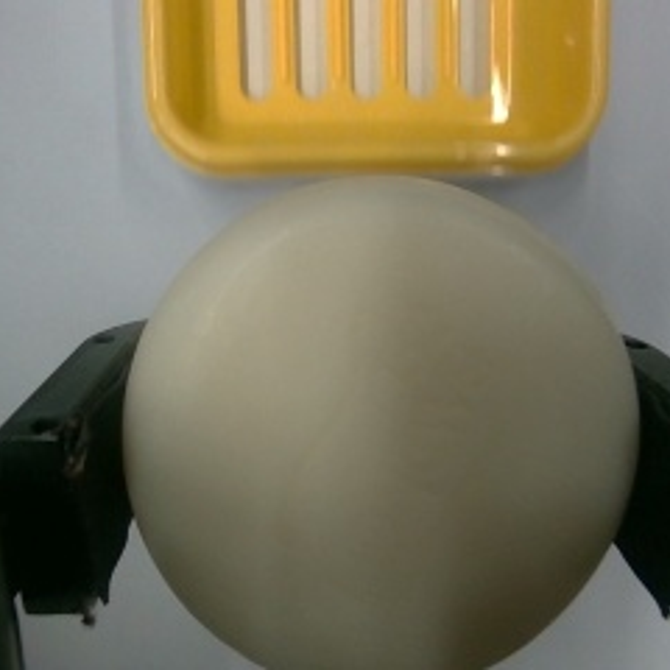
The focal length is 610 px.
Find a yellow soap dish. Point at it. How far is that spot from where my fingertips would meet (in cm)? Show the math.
Where the fingertips would meet: at (345, 370), depth ≈ 11.2 cm
Yellow soap dish: at (300, 85), depth ≈ 19.1 cm
Ahead = object depth − fingertip depth = 19.1 − 11.2 = 7.9 cm
Right of the fingertips ≈ -0.8 cm
Down from the fingertips ≈ -8.5 cm
Distance = √(ahead² + right² + down²) = √(7.9² + (-0.8)² + (-8.5)²) = 11.6 cm
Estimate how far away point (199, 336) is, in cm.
6.7
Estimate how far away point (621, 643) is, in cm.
23.0
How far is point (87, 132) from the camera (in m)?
0.199
